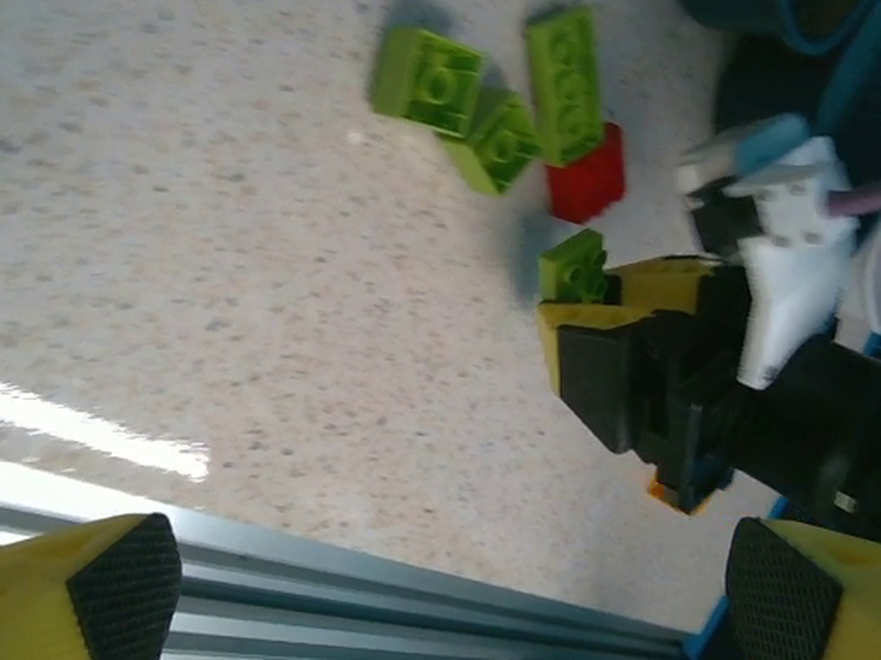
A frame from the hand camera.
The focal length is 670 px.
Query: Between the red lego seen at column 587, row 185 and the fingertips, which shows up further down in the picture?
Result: the fingertips
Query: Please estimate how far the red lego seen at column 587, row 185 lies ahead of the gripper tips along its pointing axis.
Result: 24.4 cm
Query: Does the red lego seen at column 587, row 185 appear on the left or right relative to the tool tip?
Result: right
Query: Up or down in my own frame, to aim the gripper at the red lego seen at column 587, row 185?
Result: down
